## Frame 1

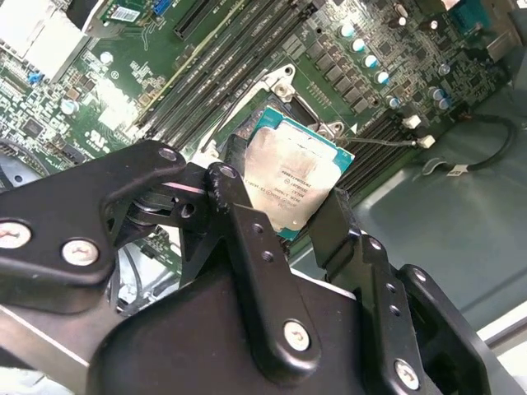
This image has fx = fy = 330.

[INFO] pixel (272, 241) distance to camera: 87 mm
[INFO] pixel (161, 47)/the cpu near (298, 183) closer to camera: the cpu near (298, 183)
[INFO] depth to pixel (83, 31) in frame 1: 155 mm
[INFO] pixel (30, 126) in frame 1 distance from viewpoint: 237 mm
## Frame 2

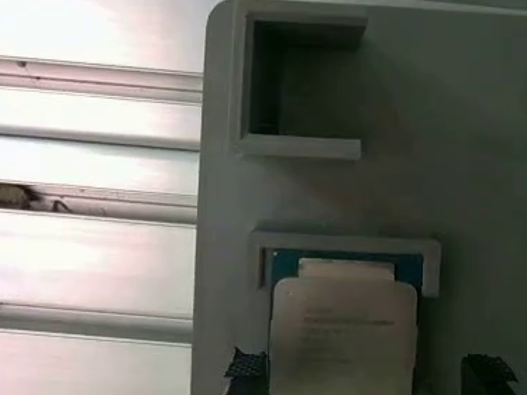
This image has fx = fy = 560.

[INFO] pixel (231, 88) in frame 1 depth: 231 mm
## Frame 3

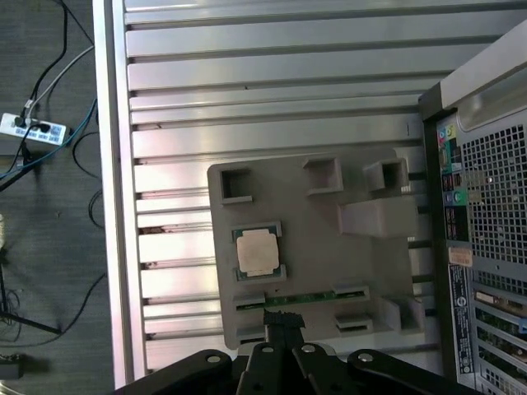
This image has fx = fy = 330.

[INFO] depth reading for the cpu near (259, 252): 350 mm
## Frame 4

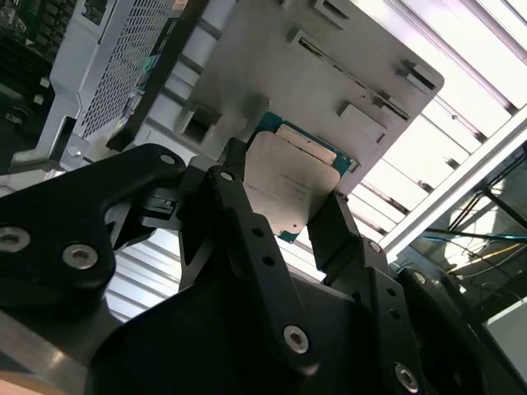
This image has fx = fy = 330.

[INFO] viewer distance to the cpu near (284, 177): 147 mm
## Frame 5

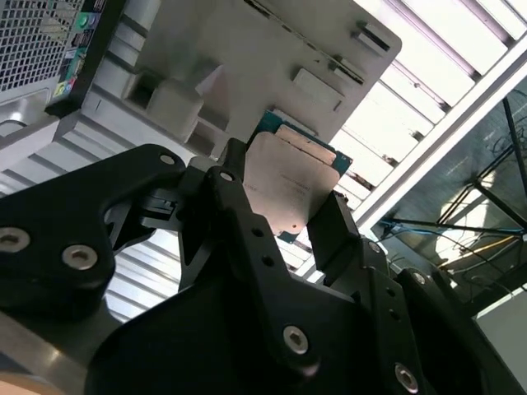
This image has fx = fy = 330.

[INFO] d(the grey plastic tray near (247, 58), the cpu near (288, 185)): 222 mm
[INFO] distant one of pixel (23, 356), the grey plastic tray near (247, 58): the grey plastic tray near (247, 58)
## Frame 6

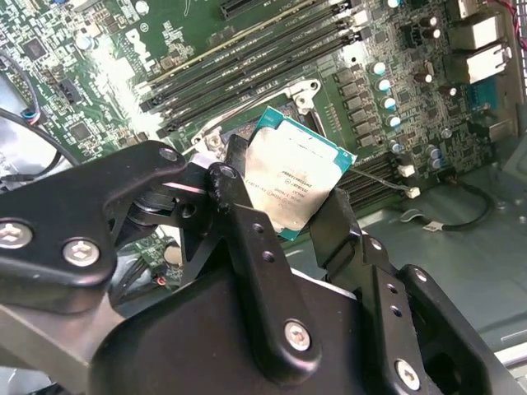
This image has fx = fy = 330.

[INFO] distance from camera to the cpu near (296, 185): 149 mm
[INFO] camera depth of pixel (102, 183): 81 mm
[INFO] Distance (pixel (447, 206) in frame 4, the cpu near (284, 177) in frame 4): 347 mm
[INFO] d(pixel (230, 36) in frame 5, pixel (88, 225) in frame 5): 295 mm
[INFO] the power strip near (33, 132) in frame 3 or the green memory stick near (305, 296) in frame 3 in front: the green memory stick
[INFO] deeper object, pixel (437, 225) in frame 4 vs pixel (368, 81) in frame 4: pixel (437, 225) in frame 4
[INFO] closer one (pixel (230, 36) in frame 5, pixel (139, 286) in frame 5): pixel (230, 36) in frame 5
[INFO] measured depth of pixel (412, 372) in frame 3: 97 mm
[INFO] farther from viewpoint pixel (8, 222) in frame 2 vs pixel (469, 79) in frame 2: pixel (8, 222) in frame 2
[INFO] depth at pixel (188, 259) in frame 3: 370 mm
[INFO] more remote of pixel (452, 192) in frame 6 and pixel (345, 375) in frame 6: pixel (452, 192) in frame 6
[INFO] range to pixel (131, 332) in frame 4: 60 mm
